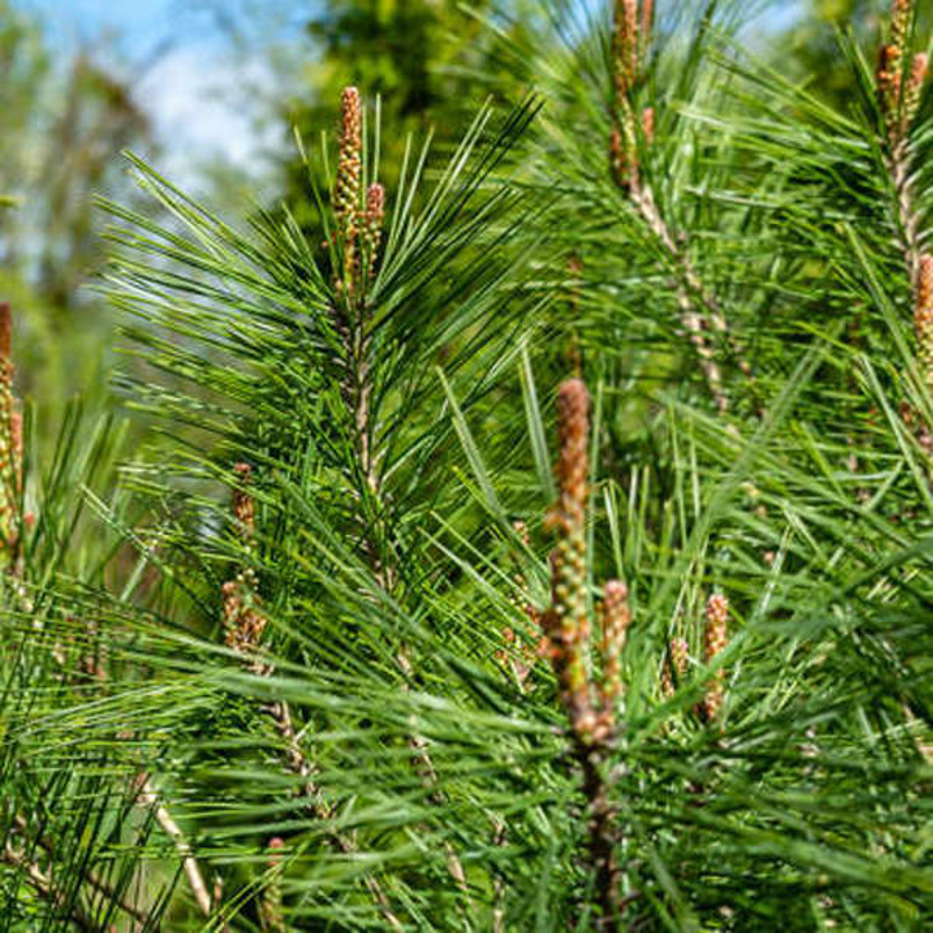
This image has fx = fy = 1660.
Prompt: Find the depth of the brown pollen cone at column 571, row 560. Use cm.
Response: Approx. 58.4 cm.

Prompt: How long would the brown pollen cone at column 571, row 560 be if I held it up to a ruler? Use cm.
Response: Approx. 12.7 cm.

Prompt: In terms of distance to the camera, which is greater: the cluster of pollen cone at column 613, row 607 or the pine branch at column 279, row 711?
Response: The pine branch.

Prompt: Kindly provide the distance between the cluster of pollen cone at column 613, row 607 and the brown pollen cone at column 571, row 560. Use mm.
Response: Approx. 27 mm.

